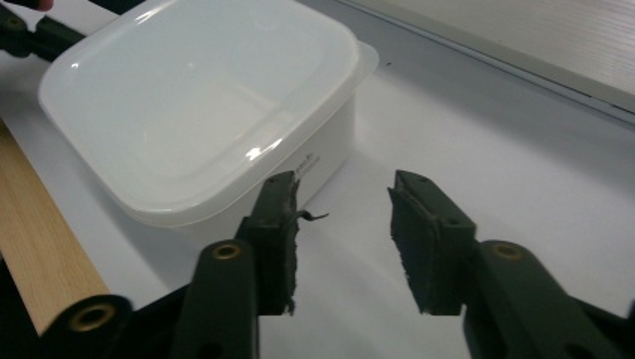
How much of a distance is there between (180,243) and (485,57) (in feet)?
0.683

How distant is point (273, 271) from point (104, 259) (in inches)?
5.67

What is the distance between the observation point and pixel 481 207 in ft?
0.519

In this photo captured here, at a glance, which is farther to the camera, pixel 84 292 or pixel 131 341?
pixel 84 292

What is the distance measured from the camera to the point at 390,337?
0.445 ft

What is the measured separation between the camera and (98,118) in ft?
0.440

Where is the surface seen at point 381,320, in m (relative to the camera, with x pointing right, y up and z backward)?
(0.028, -0.061, -0.139)

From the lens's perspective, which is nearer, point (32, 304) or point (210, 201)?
point (210, 201)

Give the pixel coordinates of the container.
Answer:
(202,105)

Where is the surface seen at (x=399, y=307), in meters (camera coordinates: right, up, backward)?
(0.036, -0.056, -0.141)

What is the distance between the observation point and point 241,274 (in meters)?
0.061

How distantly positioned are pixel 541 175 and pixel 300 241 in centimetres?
12.5

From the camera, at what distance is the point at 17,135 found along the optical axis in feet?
0.737

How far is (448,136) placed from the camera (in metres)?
0.180

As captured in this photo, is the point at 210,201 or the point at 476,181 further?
the point at 476,181

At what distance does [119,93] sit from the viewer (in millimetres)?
140

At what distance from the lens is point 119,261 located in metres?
0.169

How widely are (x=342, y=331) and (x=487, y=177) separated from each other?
10.4 centimetres
